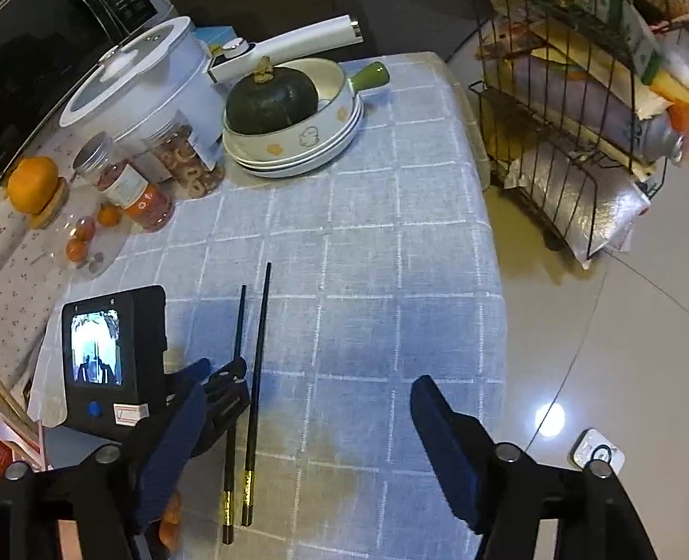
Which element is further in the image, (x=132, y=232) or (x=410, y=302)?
(x=132, y=232)

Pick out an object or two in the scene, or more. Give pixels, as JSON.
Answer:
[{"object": "black wire rack", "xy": [569, 119]}]

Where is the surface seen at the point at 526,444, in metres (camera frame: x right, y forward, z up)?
(0.276, 0.425, -0.235)

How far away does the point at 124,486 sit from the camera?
6.2 cm

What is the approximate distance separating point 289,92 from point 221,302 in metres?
0.225

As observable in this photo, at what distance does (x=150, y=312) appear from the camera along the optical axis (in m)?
0.171

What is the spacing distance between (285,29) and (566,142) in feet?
1.886

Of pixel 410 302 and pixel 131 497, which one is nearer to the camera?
pixel 131 497

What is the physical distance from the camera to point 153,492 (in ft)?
0.219

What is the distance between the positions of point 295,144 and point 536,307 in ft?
1.438

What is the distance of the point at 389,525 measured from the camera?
0.702ft

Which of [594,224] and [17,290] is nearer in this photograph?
[594,224]

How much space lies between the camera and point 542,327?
49.1 cm

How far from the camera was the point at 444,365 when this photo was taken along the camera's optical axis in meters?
0.261

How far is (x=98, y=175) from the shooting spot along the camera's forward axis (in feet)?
1.019

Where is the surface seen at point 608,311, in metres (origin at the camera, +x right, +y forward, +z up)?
(0.453, 0.466, -0.046)

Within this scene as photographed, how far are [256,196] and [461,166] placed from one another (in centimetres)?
23.1

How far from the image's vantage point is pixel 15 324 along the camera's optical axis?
1.600 feet
